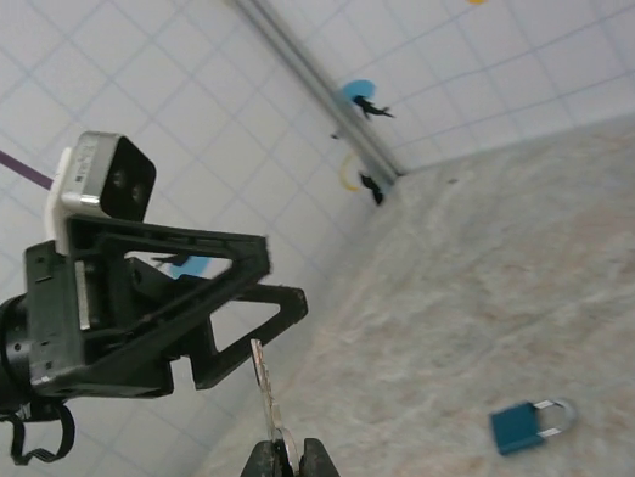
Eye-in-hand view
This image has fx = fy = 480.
Does the blue padlock at <516, 431> measure wider than 2.1 inches across? Yes or no?
no
I want to know how far the blue padlock at <516, 431> is from the camera. Reply in plain English.
Around 14.8 inches.
how long is the blue padlock at <516, 431>
Reply in plain English.
Approximately 2.5 inches.
